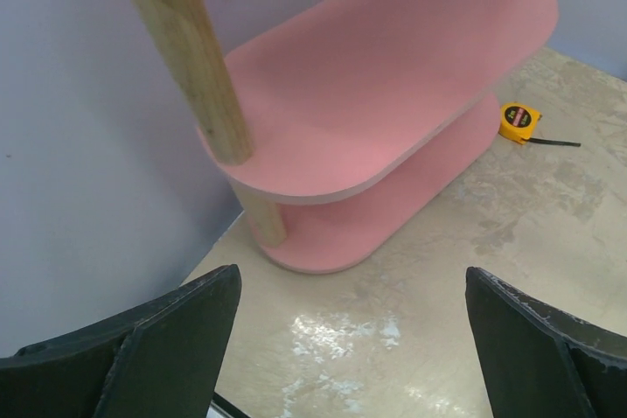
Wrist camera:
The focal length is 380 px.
Q1. Robot self-check: advance 5.3 cm in gripper direction; still short of the wooden post at pixel (x=176, y=19)? Return a boolean.
A1. true

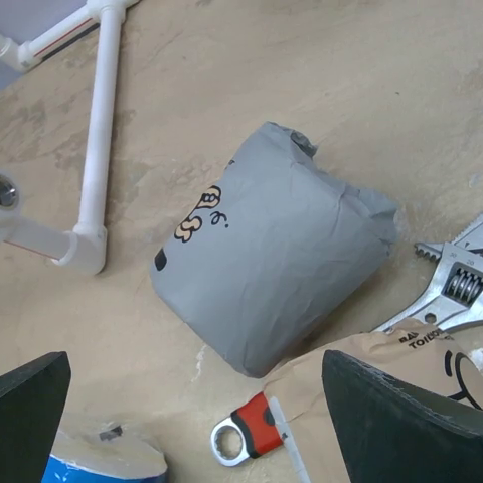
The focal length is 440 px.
Q2. Robot self-check: advance 17 cm in gripper direction; still short of the grey-wrapped paper towel roll? Return a boolean.
A2. false

